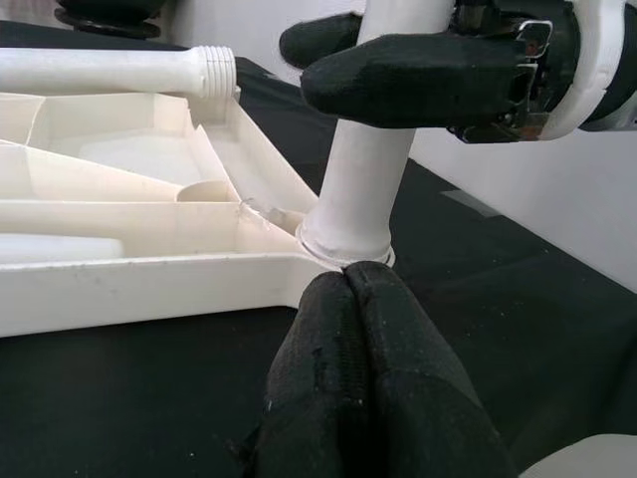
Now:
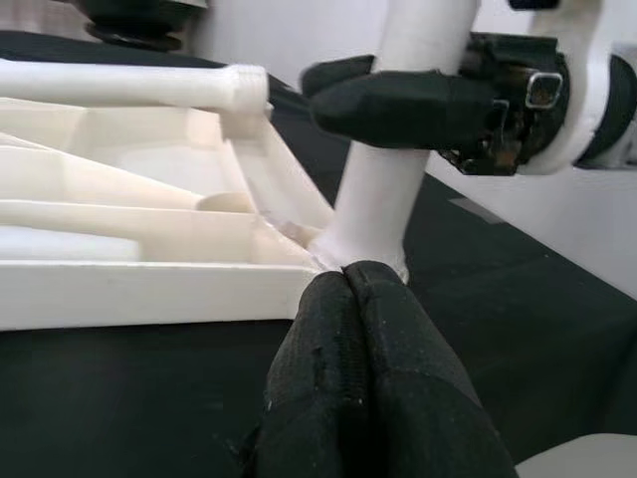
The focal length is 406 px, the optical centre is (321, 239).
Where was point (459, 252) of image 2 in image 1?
[453, 248]
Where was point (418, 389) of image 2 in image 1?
on the gripper
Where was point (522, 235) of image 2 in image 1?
[518, 228]
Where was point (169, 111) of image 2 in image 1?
[135, 98]
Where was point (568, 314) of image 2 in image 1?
[572, 314]
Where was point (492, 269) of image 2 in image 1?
[489, 266]
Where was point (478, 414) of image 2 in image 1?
on the gripper
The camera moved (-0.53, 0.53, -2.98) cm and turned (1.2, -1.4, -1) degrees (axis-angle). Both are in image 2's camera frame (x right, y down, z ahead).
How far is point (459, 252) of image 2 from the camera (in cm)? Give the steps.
In image 1: (453, 248)
Lens distortion: small
With the camera's turn undone = (453, 248) rotated by (-1.2, 1.4, 1) degrees = (464, 259)
Shift in y = 259 - 252 = 7 px, too small to triangulate
Estimated depth ≈ 37.0 cm
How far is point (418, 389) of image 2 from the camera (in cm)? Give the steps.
In image 1: it moves with the camera, so can't triangulate
Estimated depth ≈ 5.8 cm
